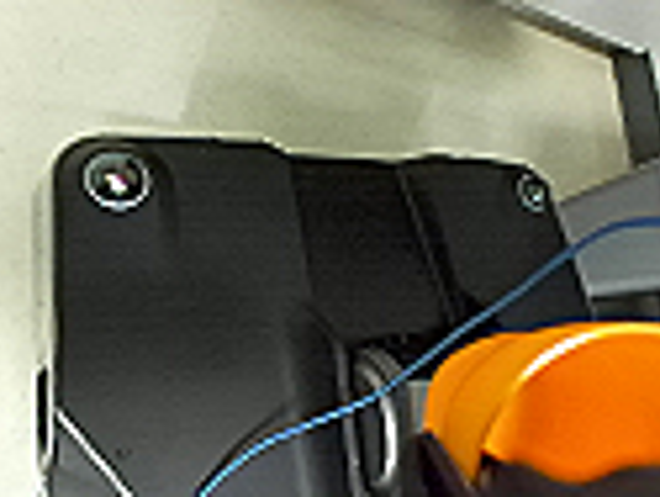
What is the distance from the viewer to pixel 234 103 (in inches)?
33.30

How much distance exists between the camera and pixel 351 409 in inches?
15.53

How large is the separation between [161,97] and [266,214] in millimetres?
429

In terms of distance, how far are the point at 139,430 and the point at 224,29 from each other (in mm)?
723

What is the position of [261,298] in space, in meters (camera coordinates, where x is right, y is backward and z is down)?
(-0.064, -0.453, 0.047)

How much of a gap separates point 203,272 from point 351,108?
1.962ft

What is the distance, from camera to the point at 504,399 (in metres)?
0.129

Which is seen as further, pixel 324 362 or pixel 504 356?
pixel 324 362

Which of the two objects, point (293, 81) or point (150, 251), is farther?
point (293, 81)

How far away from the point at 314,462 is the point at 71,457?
18.5cm

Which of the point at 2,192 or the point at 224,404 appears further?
the point at 2,192

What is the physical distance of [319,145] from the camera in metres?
0.894

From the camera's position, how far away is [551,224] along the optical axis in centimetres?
68.0

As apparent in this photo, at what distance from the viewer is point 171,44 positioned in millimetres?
822

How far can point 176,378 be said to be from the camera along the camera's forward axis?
16.11 inches

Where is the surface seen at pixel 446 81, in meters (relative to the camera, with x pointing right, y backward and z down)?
(0.260, -1.053, -0.371)

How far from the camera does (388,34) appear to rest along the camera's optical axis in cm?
101.4
